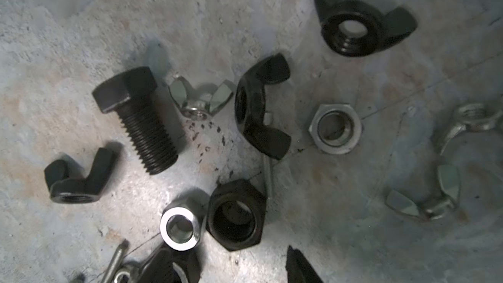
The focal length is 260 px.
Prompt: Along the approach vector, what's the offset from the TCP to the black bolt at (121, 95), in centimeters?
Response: 2.7 cm.

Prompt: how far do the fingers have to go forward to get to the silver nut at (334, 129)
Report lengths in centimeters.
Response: 3.1 cm.

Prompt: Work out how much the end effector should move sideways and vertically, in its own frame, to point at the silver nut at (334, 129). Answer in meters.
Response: 0.047 m right / 0.037 m up.

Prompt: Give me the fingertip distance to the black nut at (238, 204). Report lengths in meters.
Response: 0.024 m.

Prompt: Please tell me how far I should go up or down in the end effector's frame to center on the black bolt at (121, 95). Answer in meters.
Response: 0.052 m up.

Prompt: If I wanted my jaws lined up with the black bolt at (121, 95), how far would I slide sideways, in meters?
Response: 0.037 m left.

